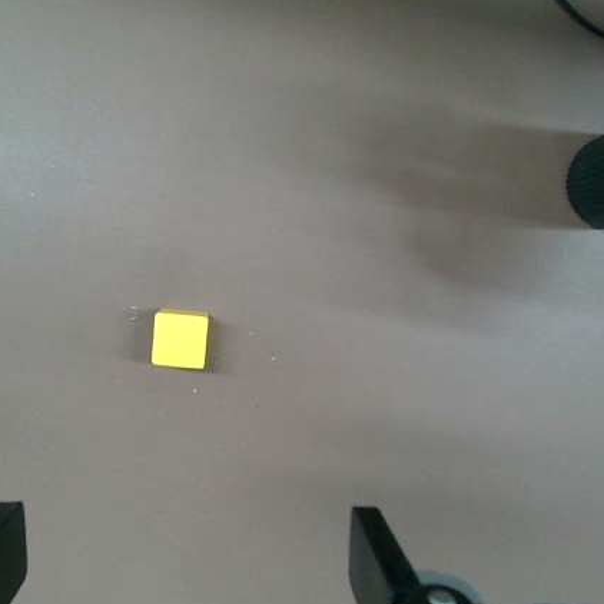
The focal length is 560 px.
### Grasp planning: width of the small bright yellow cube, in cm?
5.1

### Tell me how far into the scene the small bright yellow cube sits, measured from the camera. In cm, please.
51.6

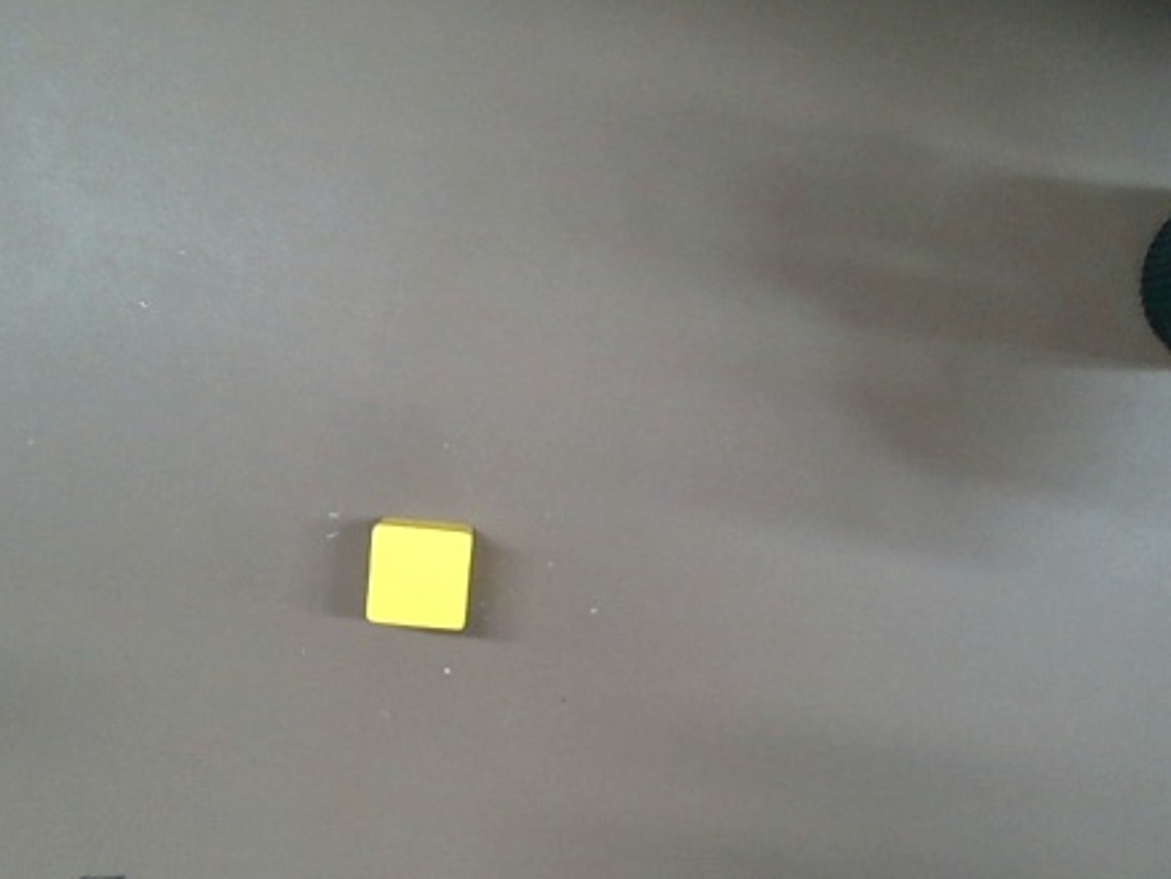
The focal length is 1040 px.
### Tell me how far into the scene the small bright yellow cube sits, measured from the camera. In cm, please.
51.6

